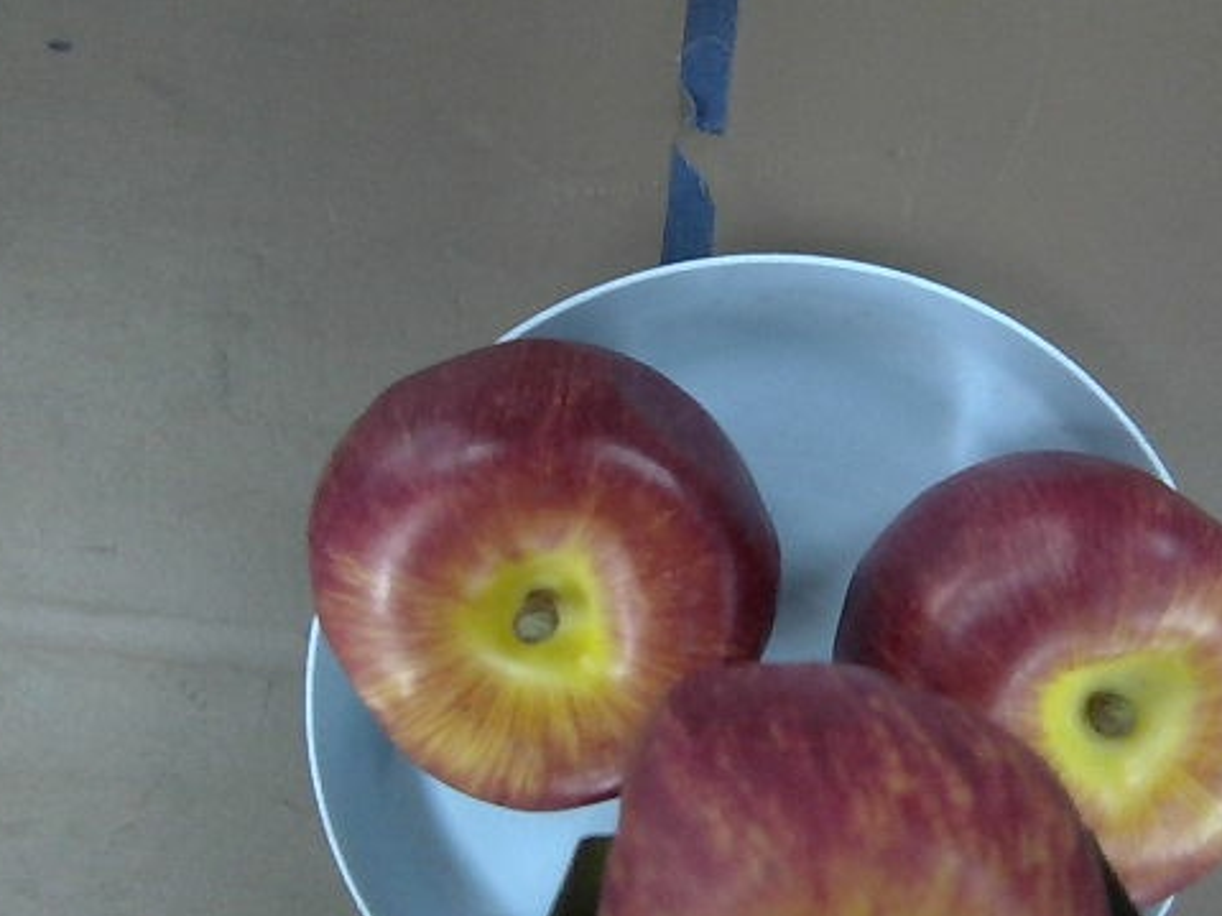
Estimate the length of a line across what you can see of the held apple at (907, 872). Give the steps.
Real size ≈ 5.0 cm
Edge pixels: (608, 872), (1100, 872)
Size in pixels = 1100 - 608 = 492 px
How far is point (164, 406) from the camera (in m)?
0.24
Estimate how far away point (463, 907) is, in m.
0.25
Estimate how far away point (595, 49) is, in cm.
23.5
